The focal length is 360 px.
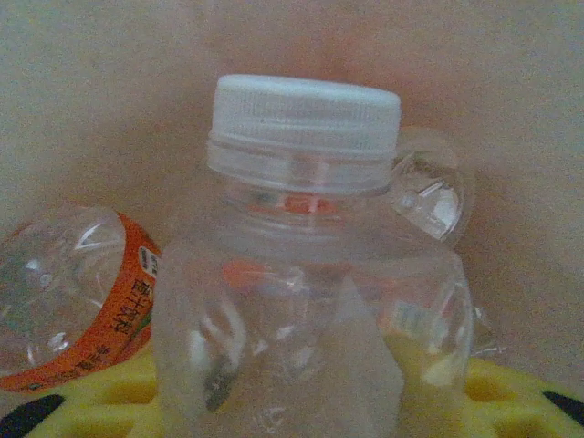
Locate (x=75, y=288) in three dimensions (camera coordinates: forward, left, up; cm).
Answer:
(11.0, 6.8, -2.1)

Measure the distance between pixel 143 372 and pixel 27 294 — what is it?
68mm

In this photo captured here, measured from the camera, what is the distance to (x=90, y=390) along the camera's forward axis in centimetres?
6.5

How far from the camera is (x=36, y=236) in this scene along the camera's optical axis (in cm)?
12.4

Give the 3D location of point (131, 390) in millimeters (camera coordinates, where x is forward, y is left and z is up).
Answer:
(71, 32, -34)

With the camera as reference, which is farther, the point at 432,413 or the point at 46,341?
the point at 46,341

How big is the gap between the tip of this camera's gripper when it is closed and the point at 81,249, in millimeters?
81

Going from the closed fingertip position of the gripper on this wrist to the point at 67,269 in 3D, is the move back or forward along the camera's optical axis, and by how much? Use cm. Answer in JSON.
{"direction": "forward", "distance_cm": 2.2}

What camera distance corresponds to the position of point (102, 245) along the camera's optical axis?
120 millimetres

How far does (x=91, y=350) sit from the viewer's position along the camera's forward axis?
106 mm

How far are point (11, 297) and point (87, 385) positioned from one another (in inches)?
2.70

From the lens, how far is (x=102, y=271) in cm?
11.4

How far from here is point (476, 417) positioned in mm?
56

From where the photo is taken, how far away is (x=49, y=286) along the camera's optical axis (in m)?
0.112

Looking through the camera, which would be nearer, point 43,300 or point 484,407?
point 484,407

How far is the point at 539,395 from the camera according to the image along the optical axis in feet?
0.201

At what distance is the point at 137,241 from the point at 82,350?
4.0 centimetres

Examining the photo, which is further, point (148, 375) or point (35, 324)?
point (35, 324)

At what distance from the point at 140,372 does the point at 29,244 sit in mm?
82

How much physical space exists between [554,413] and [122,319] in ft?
0.360

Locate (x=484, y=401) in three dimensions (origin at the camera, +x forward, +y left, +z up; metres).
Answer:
(0.068, -0.037, -0.034)

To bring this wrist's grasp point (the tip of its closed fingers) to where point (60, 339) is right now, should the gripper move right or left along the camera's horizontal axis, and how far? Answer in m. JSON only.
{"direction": "left", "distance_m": 0.070}

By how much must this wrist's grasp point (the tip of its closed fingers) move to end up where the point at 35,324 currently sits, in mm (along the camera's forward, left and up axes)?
(14, 79, 4)

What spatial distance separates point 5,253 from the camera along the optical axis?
0.121 meters

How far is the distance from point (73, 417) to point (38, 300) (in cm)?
6.9
